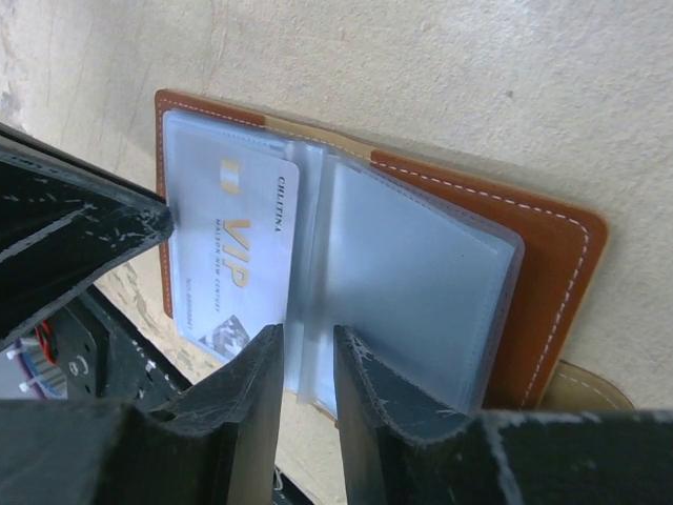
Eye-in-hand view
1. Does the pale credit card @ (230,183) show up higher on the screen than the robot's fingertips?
Yes.
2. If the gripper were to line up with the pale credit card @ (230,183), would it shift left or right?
Looks like left.
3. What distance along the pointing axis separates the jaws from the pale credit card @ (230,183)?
3.9 cm forward.
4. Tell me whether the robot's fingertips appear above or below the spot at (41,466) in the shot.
In the shot, the robot's fingertips are above the spot at (41,466).
